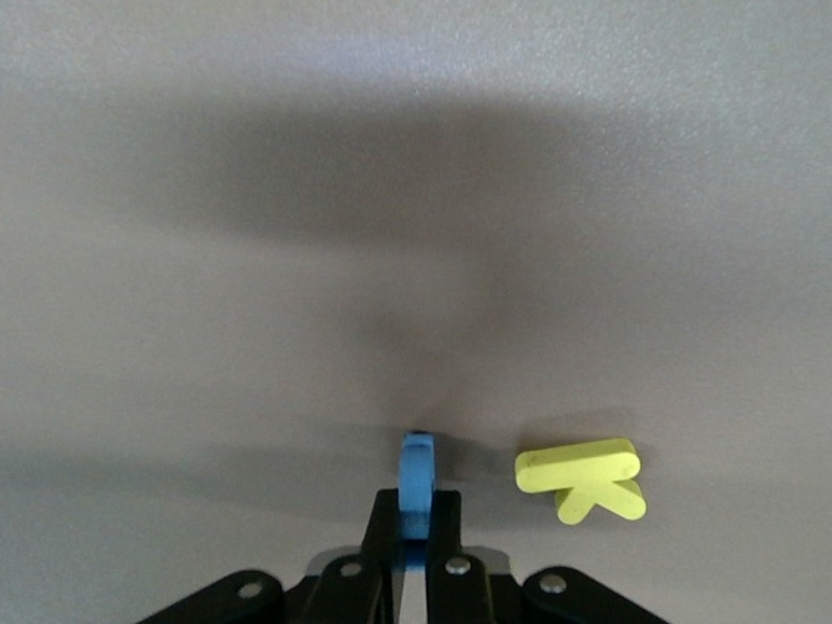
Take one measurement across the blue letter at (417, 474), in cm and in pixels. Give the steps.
True size: about 2.8 cm
Edge pixels: (417, 432), (417, 540)
Size in the image = 540 - 432 = 108 px
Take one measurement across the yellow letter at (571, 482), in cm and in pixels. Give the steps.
True size: about 3.1 cm
Edge pixels: (518, 486), (635, 478)
Size in the image = sqrt((635 - 518)^2 + (486 - 478)^2) = 117 px
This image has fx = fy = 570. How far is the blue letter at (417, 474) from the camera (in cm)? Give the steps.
Distance = focal length * true size / size in the image = 570 * 2.8 / 108 = 14.8 cm
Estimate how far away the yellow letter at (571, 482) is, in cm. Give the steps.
Distance = focal length * true size / size in the image = 570 * 3.1 / 117 = 15.1 cm
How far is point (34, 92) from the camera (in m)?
0.136
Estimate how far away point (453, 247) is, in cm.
14.2
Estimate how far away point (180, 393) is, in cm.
15.9
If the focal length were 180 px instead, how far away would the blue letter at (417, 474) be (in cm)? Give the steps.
Distance = focal length * true size / size in the image = 180 * 2.8 / 108 = 4.7 cm
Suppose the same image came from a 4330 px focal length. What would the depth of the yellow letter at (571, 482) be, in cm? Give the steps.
Distance = focal length * true size / size in the image = 4330 * 3.1 / 117 = 114.7 cm
